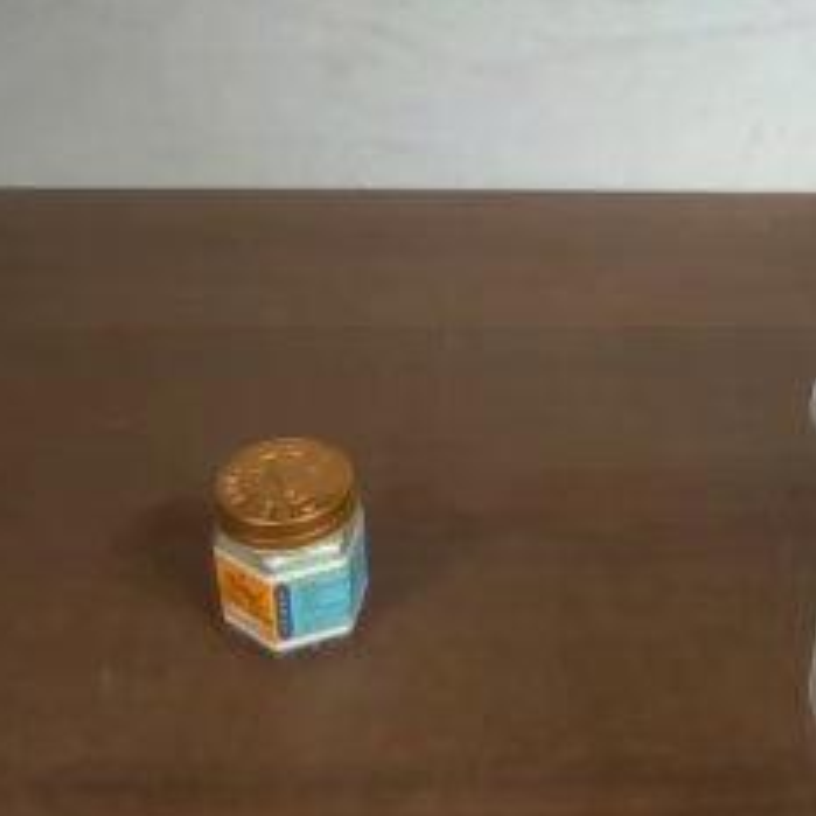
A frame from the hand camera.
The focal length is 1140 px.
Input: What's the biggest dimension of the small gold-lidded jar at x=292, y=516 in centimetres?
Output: 6.1 centimeters or so.
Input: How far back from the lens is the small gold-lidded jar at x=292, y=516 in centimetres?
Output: The camera is 31.8 centimeters from the small gold-lidded jar at x=292, y=516.
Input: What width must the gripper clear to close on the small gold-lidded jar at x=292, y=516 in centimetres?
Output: About 4.3 centimeters, judging by the image.
